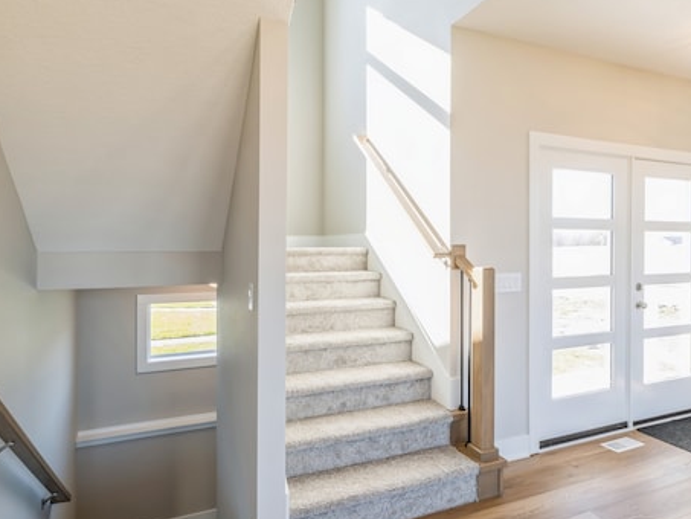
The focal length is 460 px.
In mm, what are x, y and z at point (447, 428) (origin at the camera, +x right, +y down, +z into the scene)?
(604, 993, 2691)

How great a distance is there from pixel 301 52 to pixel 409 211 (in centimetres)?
293

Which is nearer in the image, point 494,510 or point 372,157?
point 494,510

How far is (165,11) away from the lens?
6.11ft

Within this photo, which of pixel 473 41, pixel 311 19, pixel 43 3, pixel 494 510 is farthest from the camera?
pixel 311 19

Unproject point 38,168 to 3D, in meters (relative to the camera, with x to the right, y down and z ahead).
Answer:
(-1.50, -0.44, 2.32)

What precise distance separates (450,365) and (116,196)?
7.00 feet

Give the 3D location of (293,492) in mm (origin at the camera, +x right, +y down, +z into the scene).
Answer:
(-248, 1125, 2227)

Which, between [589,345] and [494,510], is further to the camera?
[589,345]

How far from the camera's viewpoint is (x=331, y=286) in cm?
352

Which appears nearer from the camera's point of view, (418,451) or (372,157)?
(418,451)

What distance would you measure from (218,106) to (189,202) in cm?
69

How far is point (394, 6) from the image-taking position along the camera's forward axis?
3503mm

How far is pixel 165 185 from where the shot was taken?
259 centimetres

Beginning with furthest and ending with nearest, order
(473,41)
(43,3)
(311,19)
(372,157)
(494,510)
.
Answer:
1. (311,19)
2. (372,157)
3. (473,41)
4. (494,510)
5. (43,3)

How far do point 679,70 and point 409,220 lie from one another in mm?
2381

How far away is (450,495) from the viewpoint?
2.39 metres

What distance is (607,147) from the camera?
10.7 feet

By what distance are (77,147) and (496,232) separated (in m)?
2.37

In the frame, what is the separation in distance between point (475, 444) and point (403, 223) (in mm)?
1517

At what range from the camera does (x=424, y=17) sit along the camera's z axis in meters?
3.08

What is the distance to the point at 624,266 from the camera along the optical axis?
11.1 ft

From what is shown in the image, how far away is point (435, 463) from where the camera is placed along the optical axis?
8.11 ft
